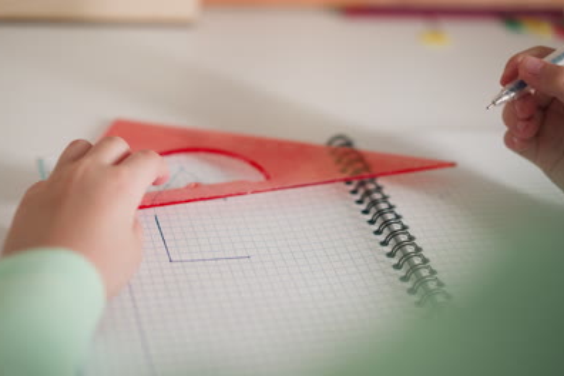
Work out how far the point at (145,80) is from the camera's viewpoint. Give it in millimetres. Its depth is about 611 mm.
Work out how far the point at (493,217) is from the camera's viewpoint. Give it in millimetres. Its depth is about 516 mm.
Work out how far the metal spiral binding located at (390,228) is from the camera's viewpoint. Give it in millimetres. Its depth is about 495 mm.
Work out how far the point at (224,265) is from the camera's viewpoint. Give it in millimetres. Its depth is about 467 mm.
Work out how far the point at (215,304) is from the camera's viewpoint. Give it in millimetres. Its depth is about 446 mm.
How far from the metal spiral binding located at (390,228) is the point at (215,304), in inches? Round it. About 4 in.
